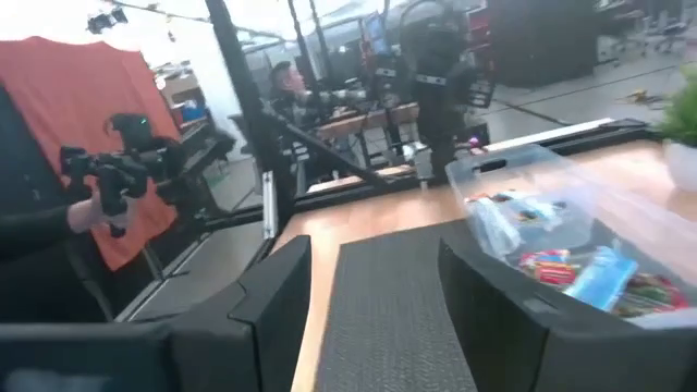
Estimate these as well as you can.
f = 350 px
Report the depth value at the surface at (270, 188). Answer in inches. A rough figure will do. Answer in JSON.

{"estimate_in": 30}

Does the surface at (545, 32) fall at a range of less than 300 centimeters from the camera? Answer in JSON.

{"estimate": false}

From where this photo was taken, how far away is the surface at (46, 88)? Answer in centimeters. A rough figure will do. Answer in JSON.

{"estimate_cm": 216}

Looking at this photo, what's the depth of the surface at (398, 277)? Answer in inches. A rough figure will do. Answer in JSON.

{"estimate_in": 19}

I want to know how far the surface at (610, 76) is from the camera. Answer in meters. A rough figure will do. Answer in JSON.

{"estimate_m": 4.52}

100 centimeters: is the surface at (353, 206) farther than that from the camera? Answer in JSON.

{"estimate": false}

